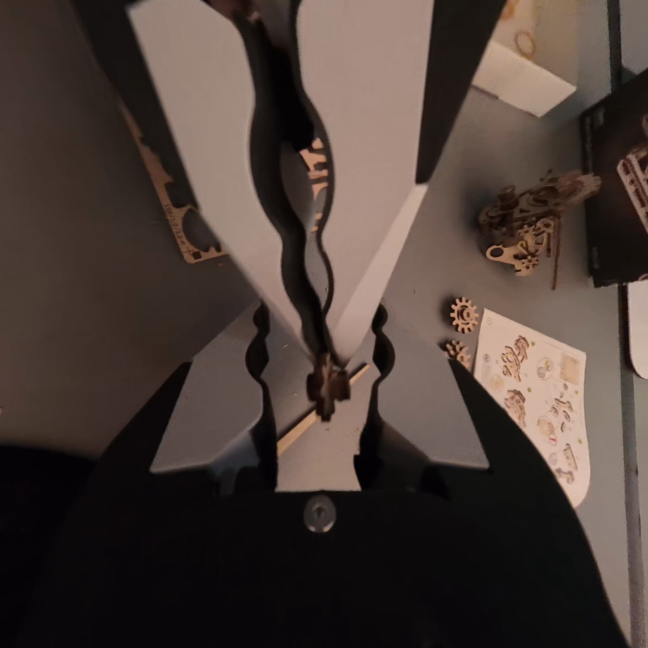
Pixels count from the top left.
The camera sees pixel [138, 589] at a depth of 1.6 inches.
A straight line from pixel [138, 589] to pixel [257, 501] would be 0.8 inches long.
As the crow flies, pixel [535, 147] to pixel [515, 344] is 8.2 inches.
Pixel [394, 560] and pixel [31, 55] sit about 10.7 inches from each other.
Pixel [257, 501] lies at roughly 2.0 inches from the camera.
The image puts pixel [443, 255] at a depth of 9.1 inches.
As for pixel [394, 560] and pixel [535, 147], the farther away is pixel [535, 147].
With pixel [31, 55] set to zero depth, pixel [515, 344] sits at 4.0 inches.
